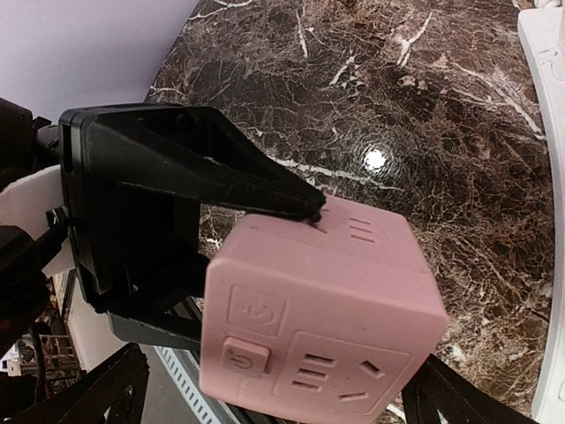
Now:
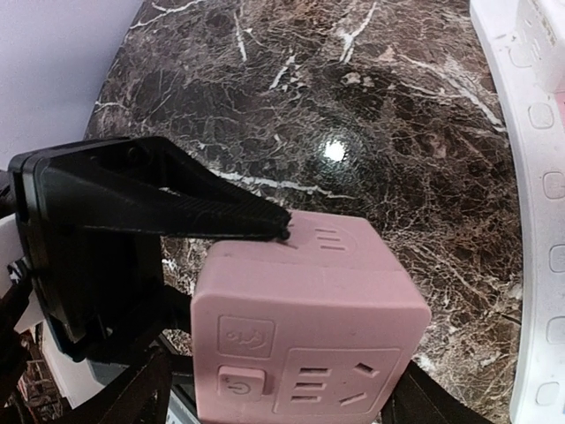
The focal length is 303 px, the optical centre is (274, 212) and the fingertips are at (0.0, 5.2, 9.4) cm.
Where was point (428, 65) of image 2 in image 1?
[478, 74]
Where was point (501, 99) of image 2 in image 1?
[542, 109]
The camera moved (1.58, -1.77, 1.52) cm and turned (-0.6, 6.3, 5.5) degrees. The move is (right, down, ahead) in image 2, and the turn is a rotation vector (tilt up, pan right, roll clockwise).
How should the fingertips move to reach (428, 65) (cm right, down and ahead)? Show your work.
Same point in image 1: (478, 74)
Lens distortion: too large to triangulate
Depth by eye ≈ 19.1 cm
Right of the camera ≈ 11.7 cm
Down from the camera ≈ -11.2 cm
From the fingertips = (right, down, depth) - fingertips = (11.7, -11.2, 19.1) - (0.0, 5.2, 9.4) = (11.7, -16.4, 9.7) cm
Between the fingers? no
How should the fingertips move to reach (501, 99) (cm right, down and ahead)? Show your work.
Same point in image 1: (542, 109)
Lens distortion: too large to triangulate
Depth by eye ≈ 15.2 cm
Right of the camera ≈ 15.1 cm
Down from the camera ≈ -7.5 cm
From the fingertips = (right, down, depth) - fingertips = (15.1, -7.5, 15.2) - (0.0, 5.2, 9.4) = (15.1, -12.7, 5.8) cm
Between the fingers? no
